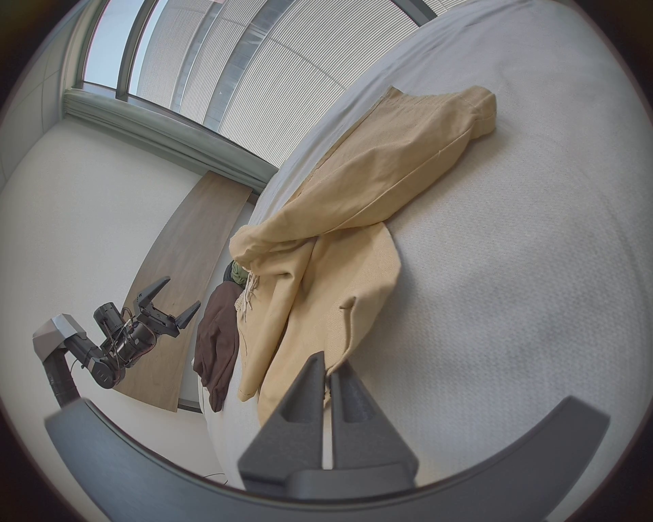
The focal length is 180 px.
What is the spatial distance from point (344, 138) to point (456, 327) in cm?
32.1

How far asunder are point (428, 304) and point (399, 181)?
0.254ft

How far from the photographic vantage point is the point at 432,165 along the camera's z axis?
9.3 cm

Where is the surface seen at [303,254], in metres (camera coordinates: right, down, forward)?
(-0.021, -0.007, 0.173)

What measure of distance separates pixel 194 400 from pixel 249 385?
33.02 inches

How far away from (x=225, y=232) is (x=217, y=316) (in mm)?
805

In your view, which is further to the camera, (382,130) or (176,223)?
(176,223)

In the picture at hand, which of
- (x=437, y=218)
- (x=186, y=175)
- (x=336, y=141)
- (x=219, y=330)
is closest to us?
(x=437, y=218)

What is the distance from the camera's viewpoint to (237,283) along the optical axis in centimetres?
47.2

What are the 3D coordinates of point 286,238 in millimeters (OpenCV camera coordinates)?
(-38, -22, 169)

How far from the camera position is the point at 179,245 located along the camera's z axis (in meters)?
0.829

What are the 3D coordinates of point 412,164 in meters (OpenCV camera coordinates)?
(0.055, -0.061, 0.096)

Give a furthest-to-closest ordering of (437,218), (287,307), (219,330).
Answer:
(219,330) → (287,307) → (437,218)

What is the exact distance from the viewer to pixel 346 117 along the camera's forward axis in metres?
0.359

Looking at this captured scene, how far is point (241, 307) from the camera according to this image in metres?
0.348

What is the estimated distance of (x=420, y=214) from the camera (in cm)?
10.6

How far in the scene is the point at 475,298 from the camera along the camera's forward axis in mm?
65

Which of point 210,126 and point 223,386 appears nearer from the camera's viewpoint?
point 223,386

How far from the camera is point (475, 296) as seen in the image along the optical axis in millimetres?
65

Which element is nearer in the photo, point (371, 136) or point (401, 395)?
point (401, 395)

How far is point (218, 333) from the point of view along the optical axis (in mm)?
372

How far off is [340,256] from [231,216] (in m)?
1.199
